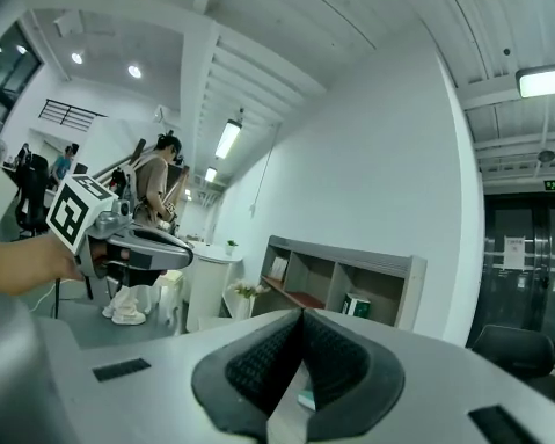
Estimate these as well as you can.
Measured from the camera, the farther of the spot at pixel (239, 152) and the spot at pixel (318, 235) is the spot at pixel (239, 152).
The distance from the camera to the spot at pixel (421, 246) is 44.4 centimeters.
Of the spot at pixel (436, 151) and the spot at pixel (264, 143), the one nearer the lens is the spot at pixel (436, 151).
